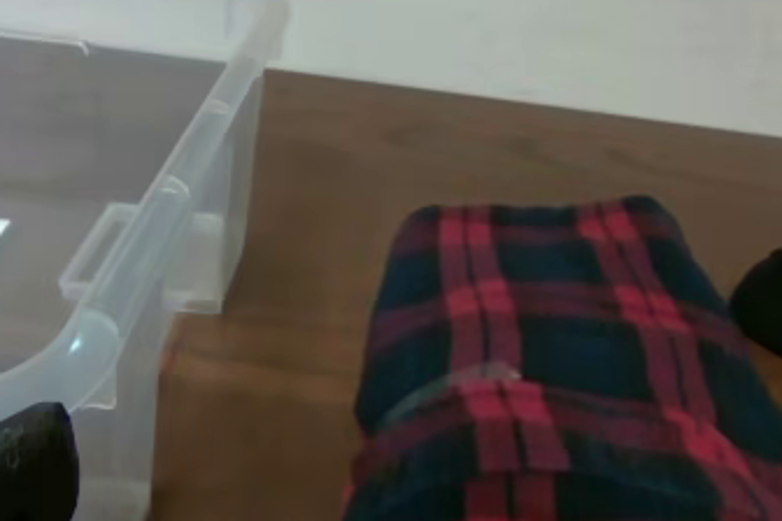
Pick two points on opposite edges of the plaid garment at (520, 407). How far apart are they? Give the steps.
Actual size ≈ 15.7 cm
Edges: (357, 407), (776, 407)
Apparent size = 776 - 357 = 419 px
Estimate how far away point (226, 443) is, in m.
0.293
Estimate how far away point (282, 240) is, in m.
0.411
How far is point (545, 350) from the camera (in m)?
0.287
